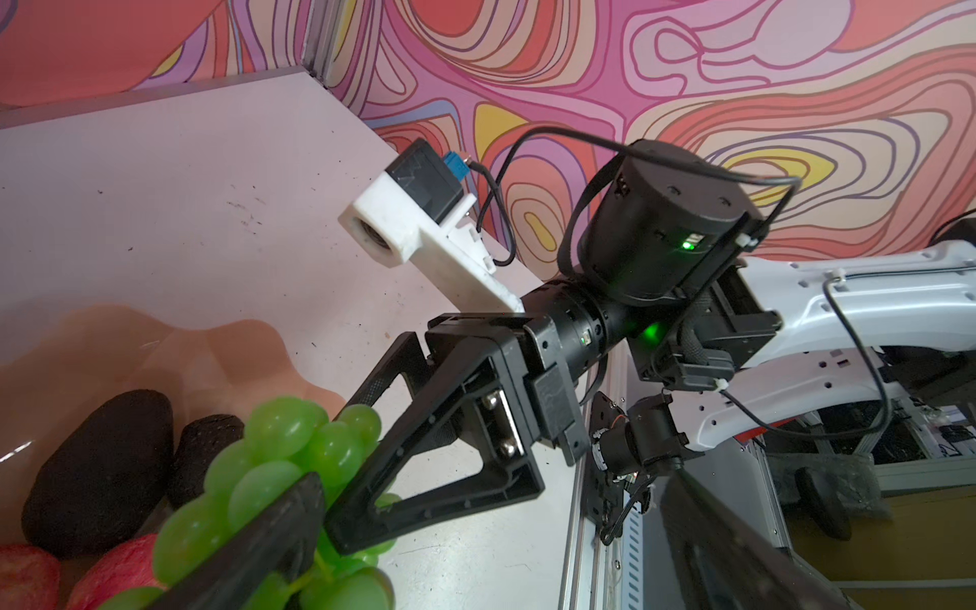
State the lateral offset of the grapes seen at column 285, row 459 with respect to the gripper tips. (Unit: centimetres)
Should be 5.9 centimetres to the left.
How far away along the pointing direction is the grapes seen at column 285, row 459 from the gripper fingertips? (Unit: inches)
0.3 inches ahead.
